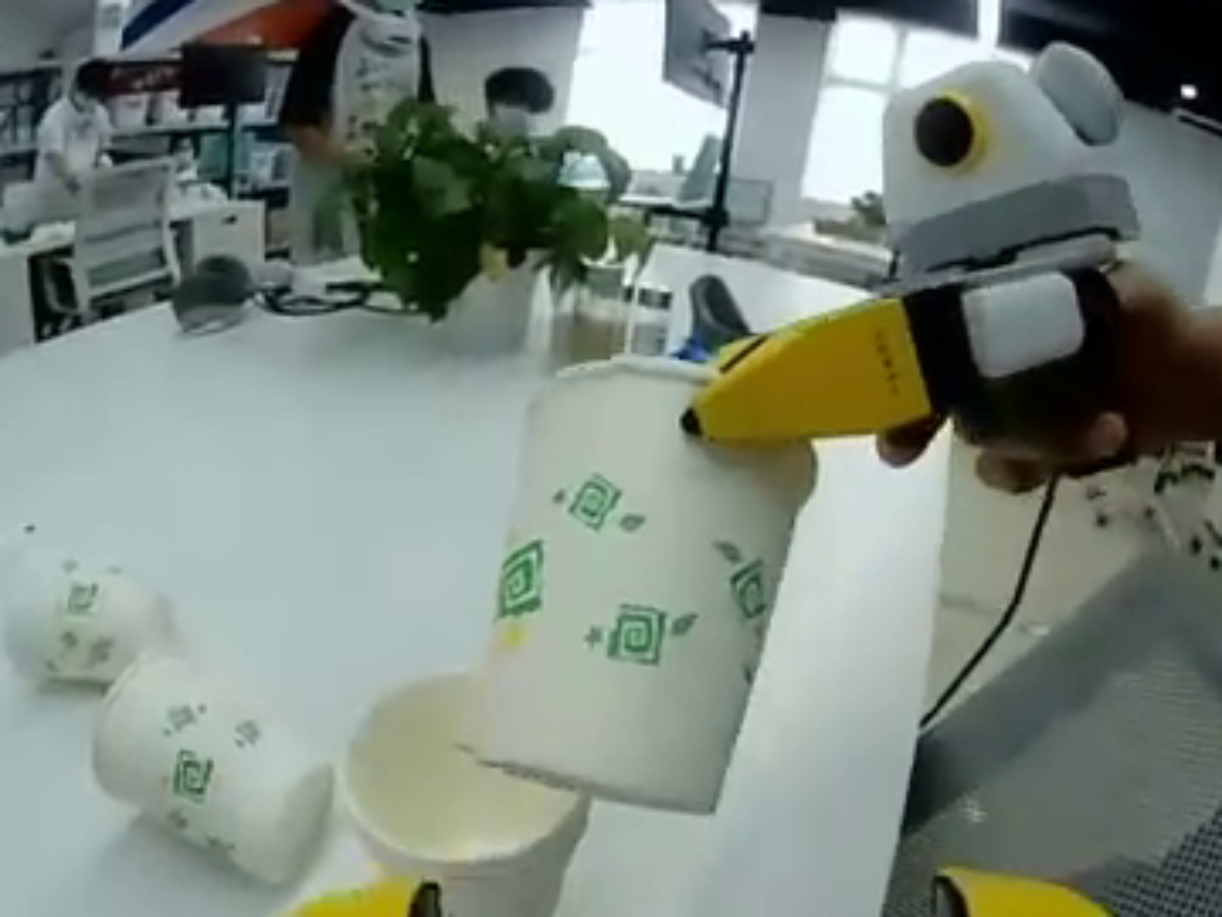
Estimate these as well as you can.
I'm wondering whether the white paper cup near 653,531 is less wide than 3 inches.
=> Yep
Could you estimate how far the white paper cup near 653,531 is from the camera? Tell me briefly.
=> Approximately 5.4 inches.
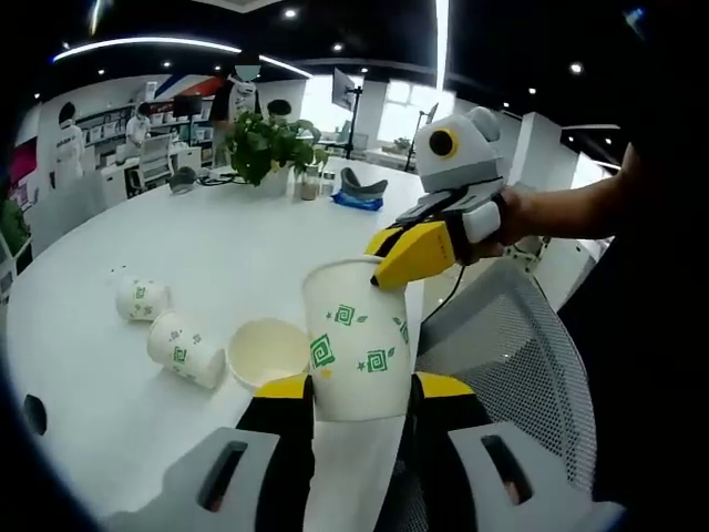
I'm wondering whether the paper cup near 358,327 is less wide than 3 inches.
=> Yep
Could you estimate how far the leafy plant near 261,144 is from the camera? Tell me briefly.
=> Approximately 23.5 inches.
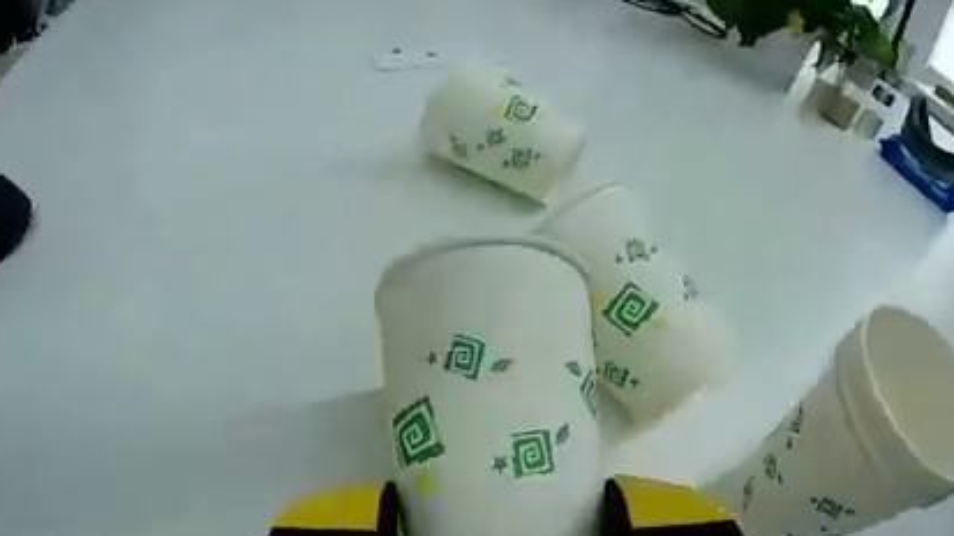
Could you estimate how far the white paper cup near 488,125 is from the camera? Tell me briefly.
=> Approximately 10.5 inches.
